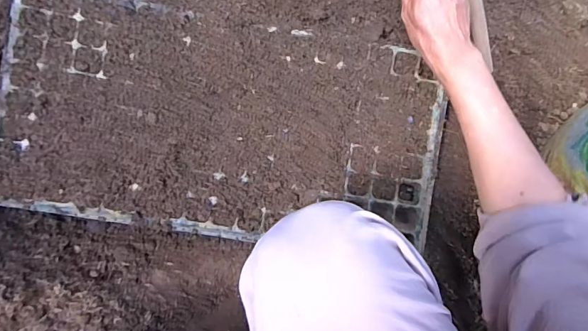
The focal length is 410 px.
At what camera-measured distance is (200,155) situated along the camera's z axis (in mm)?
533

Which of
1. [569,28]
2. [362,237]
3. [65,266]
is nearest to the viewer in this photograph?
[362,237]

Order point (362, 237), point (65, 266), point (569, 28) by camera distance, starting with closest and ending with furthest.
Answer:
point (362, 237) < point (569, 28) < point (65, 266)

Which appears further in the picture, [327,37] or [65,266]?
[65,266]

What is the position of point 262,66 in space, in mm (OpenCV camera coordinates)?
(-36, -123, 514)

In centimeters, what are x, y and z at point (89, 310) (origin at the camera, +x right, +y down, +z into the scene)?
(-24.2, 17.6, 54.0)

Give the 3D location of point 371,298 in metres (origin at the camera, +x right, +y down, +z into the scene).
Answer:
(0.052, 0.088, 0.268)

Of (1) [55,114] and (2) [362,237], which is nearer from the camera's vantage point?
(2) [362,237]

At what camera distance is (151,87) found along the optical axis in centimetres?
53.7

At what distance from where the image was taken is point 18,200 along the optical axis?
1.738 ft

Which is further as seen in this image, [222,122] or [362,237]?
[222,122]

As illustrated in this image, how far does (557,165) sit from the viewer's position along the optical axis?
462 millimetres

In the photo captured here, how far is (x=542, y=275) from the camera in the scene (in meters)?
0.283

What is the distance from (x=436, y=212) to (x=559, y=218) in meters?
0.239

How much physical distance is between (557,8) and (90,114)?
1.957 feet

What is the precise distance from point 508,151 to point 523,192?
4.2 cm

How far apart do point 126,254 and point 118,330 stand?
92 mm

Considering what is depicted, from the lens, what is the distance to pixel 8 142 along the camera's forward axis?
1.748 ft

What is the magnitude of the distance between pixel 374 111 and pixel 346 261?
0.275 meters

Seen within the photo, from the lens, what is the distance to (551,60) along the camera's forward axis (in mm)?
495

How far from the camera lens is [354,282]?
266 mm

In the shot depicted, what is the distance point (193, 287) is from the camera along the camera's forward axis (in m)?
0.575

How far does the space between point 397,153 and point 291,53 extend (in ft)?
0.594
